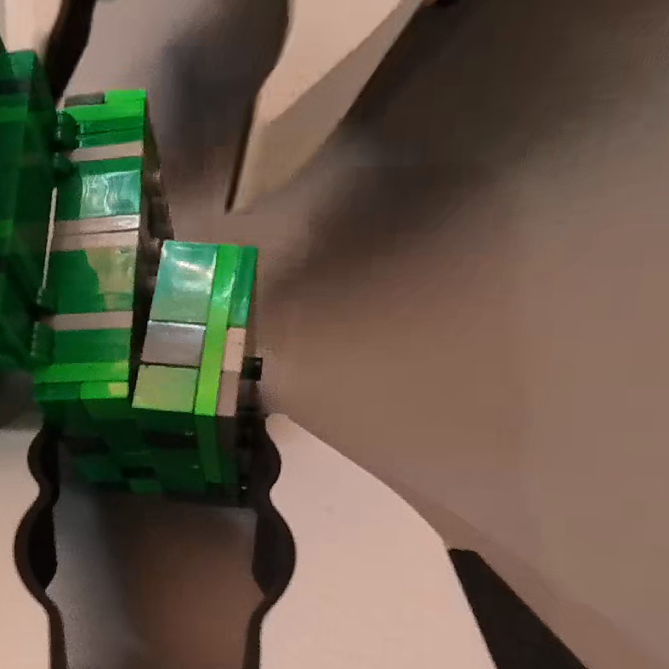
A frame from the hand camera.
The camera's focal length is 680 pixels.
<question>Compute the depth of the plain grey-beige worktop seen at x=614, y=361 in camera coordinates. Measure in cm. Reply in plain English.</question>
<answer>17.0 centimetres or so.</answer>
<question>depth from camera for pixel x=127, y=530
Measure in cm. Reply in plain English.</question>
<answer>The depth is 13.9 centimetres.</answer>
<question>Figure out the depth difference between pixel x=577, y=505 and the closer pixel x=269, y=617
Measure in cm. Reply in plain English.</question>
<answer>About 7.5 centimetres further away.</answer>
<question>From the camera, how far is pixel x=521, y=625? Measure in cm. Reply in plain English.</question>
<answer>Depth: 8.5 centimetres.</answer>
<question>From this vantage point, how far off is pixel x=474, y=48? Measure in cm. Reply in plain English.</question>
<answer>Maybe 21.7 centimetres.</answer>
